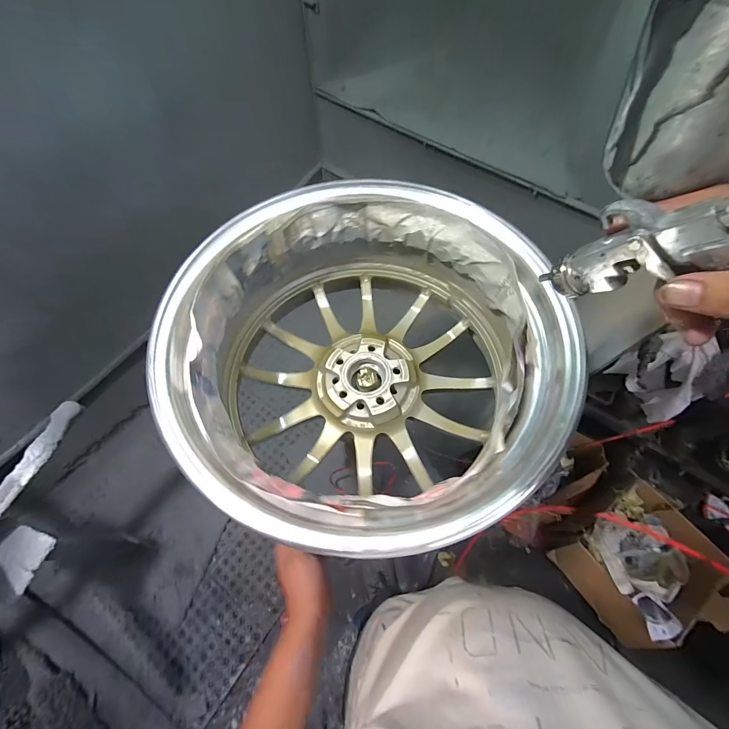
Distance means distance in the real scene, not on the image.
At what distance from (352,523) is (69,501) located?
1.703 meters

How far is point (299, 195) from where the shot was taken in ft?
1.580

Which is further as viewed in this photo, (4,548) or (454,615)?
(4,548)

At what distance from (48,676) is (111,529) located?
0.444m

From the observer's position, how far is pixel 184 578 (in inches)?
50.27

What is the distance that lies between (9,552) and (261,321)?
0.801 meters

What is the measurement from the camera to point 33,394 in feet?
4.040

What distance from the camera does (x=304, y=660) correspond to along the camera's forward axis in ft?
1.278

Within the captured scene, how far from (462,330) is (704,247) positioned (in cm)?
42.7

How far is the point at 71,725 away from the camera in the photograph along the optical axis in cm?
98.7

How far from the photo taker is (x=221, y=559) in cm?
129.5

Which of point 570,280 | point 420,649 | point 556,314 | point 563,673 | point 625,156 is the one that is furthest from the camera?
point 556,314

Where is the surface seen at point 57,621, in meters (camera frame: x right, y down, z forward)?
(-1.114, 0.933, 1.203)

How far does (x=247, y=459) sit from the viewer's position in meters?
0.358

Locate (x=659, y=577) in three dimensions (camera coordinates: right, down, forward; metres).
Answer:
(1.047, 0.757, 1.174)

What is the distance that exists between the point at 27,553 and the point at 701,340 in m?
1.161

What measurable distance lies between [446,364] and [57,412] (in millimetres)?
1306

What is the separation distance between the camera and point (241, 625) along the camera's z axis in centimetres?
121.2

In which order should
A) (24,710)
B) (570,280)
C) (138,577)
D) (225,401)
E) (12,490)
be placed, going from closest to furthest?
(570,280) → (225,401) → (12,490) → (24,710) → (138,577)

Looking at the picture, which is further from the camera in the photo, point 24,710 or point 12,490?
point 24,710

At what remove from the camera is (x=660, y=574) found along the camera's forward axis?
1.175 m

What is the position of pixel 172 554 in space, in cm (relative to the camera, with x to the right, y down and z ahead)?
(-76.3, 75.3, 131.5)

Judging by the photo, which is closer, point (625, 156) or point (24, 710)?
point (625, 156)
